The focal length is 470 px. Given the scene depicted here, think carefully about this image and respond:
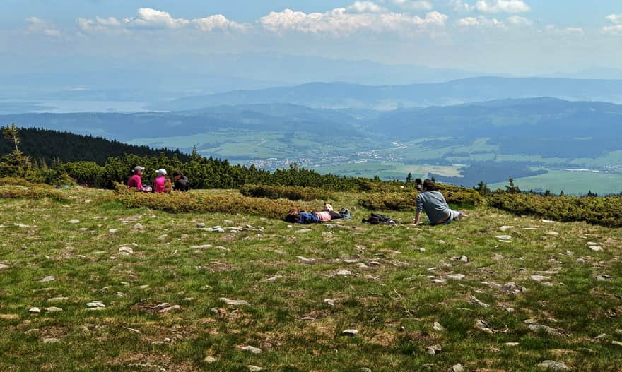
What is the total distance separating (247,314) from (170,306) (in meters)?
1.91

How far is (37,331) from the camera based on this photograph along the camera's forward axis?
9.41 metres

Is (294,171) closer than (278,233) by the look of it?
No

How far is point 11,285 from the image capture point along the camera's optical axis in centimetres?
1230

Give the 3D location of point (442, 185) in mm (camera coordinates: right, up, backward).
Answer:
(9603, 52, -34344)

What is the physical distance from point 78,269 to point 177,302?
14.5 ft

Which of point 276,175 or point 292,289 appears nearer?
point 292,289

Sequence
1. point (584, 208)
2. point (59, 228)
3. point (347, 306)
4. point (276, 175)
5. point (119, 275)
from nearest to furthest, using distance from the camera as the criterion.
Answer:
point (347, 306) < point (119, 275) < point (59, 228) < point (584, 208) < point (276, 175)

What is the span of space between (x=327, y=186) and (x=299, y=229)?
59.2 ft

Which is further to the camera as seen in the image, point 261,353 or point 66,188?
point 66,188

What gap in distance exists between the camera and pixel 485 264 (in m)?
15.2

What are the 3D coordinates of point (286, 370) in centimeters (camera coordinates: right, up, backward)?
(-42, -321, -813)

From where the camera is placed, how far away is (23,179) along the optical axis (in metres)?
36.9

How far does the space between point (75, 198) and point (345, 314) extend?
22997 millimetres

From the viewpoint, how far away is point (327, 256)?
16219 millimetres

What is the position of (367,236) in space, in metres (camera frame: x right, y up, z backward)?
(2.33, -2.08, -19.42)

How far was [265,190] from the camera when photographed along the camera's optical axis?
33.7m

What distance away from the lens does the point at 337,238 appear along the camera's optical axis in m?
19.0

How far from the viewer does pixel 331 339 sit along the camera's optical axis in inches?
378

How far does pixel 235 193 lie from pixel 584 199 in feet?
72.8

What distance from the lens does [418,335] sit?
9.63 m

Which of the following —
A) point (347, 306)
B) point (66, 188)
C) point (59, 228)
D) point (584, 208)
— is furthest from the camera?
point (66, 188)

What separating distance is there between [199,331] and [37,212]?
59.4ft
